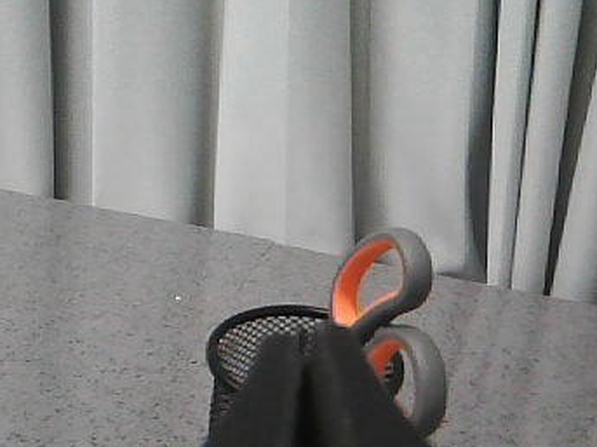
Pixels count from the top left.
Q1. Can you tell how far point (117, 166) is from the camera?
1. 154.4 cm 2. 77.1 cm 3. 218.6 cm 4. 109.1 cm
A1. 2. 77.1 cm

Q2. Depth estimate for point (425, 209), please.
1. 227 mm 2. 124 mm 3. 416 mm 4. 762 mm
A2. 4. 762 mm

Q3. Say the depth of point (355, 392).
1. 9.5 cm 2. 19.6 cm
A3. 1. 9.5 cm

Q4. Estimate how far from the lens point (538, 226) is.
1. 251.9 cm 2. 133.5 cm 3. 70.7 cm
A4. 3. 70.7 cm

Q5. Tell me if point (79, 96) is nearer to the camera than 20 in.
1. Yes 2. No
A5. 2. No

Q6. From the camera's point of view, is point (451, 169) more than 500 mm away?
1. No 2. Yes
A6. 2. Yes

